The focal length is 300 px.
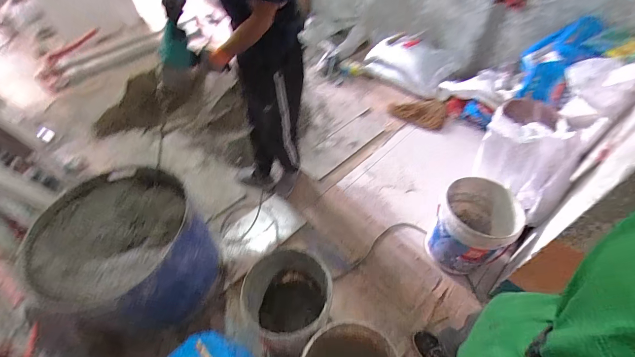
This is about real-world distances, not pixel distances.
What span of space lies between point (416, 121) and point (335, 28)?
0.958 metres

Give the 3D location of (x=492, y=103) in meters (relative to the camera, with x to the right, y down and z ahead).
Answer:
(0.944, -0.406, 1.633)

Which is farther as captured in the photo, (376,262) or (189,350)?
(376,262)

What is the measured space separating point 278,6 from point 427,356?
4.137 ft

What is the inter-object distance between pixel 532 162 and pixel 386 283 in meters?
0.742

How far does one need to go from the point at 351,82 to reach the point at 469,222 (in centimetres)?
126.1

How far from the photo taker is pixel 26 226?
4.167ft

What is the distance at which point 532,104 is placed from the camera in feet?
4.711

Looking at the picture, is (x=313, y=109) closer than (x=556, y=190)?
No

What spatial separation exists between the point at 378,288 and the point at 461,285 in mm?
348

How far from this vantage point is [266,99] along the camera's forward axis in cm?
165.0

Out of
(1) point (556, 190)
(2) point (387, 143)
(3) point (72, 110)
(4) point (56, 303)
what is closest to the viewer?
(4) point (56, 303)

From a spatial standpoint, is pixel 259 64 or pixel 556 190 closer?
pixel 556 190

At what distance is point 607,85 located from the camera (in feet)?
3.694

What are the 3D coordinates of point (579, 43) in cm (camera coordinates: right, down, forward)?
(109.7, -56.7, 126.6)

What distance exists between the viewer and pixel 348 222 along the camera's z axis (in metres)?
1.558

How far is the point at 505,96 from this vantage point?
1580 millimetres

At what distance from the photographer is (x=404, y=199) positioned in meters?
1.603

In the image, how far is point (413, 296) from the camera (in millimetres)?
1292

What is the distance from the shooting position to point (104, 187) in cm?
116.5

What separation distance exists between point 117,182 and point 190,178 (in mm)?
604

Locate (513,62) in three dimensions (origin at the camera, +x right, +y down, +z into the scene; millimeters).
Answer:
(997, -589, 1534)

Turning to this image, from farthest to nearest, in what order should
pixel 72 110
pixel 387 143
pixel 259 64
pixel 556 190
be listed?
pixel 72 110, pixel 387 143, pixel 259 64, pixel 556 190
